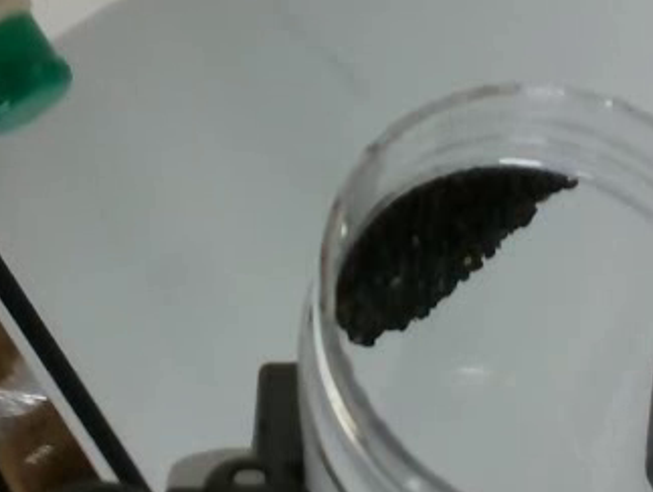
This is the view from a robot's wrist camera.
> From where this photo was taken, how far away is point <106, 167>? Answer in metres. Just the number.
0.979
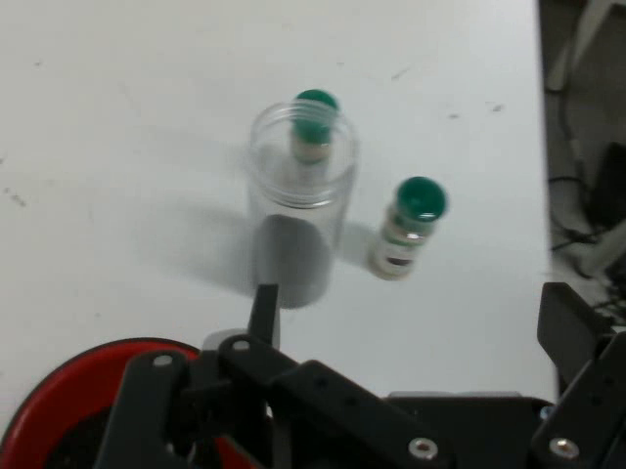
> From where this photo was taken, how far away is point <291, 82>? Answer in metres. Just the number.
0.569
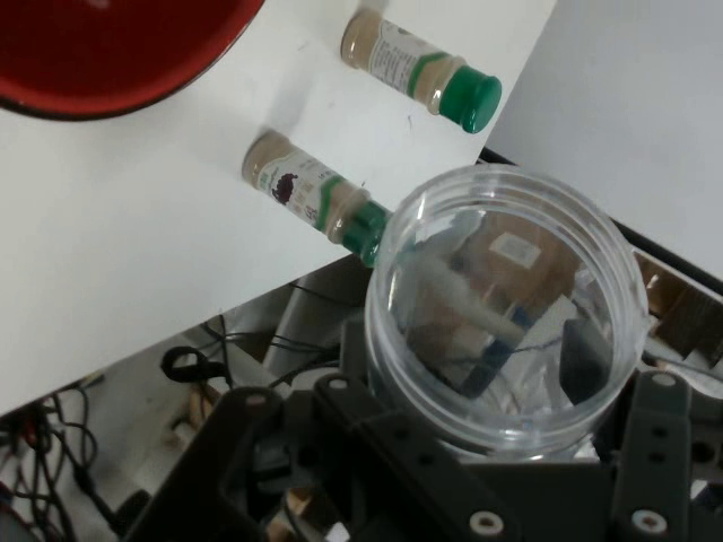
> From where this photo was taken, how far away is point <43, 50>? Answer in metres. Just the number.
0.217
